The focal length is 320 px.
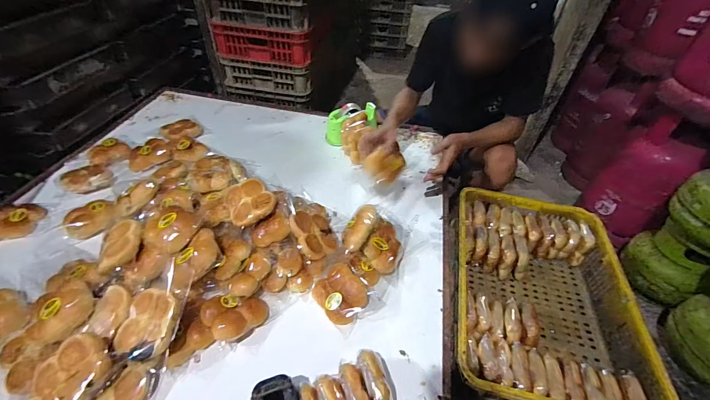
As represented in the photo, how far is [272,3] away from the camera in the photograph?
1.242 meters

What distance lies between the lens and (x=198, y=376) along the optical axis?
2.042 feet

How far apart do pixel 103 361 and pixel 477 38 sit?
1138 mm

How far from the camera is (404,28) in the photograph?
2404 mm

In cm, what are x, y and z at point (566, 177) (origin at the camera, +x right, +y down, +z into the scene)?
(103.2, -10.8, 158.2)

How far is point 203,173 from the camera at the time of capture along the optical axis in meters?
0.837

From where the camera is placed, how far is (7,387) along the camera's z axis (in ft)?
1.859

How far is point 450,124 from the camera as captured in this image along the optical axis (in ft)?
3.656

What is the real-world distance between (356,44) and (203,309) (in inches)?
83.95

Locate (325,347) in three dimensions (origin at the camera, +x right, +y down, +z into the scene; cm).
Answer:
(-6.2, 31.1, 68.4)

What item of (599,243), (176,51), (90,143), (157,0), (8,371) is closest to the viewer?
(8,371)

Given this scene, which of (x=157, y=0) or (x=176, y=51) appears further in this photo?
(x=176, y=51)

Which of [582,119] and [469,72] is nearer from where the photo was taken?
[469,72]

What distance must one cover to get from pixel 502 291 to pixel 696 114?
762 mm

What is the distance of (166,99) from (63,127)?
391mm

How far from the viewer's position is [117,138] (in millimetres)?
1082

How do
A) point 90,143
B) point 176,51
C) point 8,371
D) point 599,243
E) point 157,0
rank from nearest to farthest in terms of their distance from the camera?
point 8,371 → point 599,243 → point 90,143 → point 157,0 → point 176,51

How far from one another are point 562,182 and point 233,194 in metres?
1.531

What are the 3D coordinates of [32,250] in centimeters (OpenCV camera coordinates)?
(-73.8, 11.4, 74.3)

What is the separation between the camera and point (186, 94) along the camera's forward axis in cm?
137.1

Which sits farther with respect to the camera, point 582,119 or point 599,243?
point 582,119

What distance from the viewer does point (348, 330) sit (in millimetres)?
698

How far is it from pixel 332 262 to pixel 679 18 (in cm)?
137.5
